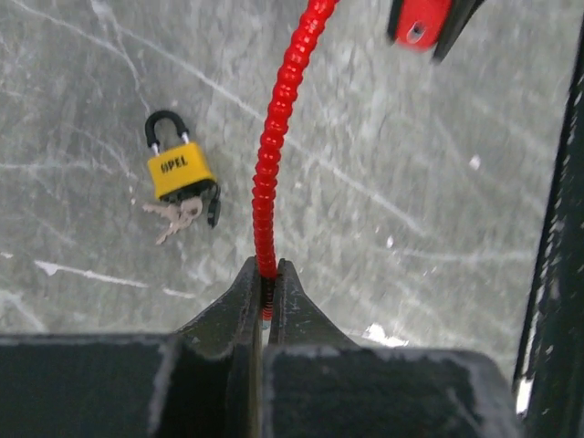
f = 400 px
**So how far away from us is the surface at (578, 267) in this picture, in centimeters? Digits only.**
35.4

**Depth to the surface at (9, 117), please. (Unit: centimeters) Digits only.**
34.3

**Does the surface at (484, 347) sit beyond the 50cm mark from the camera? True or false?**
False

